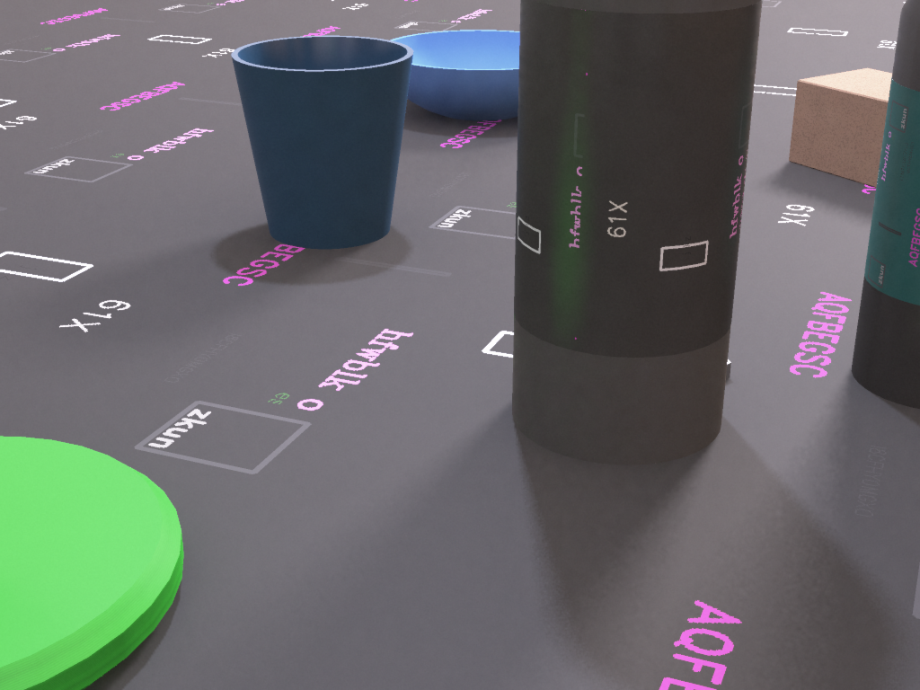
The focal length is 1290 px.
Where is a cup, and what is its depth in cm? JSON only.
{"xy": [325, 134], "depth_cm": 60.2}
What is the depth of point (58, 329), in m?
0.54
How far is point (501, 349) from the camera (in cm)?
52.4
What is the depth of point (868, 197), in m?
0.71
